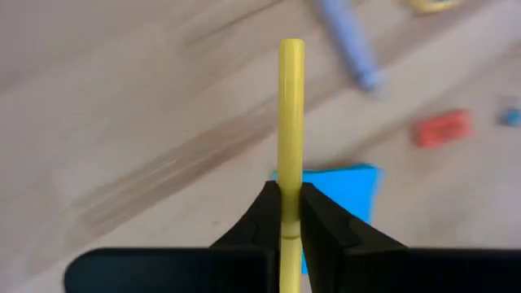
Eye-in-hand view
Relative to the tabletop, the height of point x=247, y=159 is 0 inches.
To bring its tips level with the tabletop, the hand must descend 3 inches.
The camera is 7 inches above the tabletop.
